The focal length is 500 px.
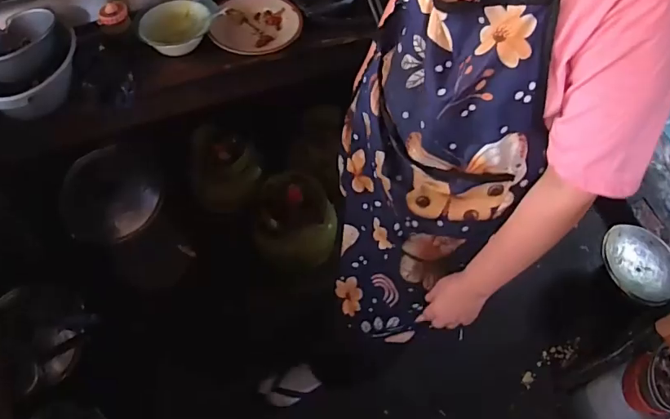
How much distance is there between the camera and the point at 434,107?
569 mm

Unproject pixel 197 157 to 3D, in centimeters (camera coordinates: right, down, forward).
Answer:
(-43.4, -16.0, 154.7)

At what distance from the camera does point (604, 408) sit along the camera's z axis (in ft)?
4.031

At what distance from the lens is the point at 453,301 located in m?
0.752

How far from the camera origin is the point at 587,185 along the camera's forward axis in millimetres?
537

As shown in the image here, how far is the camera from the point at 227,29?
1031mm

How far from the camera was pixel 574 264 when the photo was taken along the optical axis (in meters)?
1.630

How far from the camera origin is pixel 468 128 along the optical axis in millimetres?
586

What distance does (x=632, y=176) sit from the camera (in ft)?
1.683

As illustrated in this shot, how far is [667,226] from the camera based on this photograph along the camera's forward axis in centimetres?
175.6
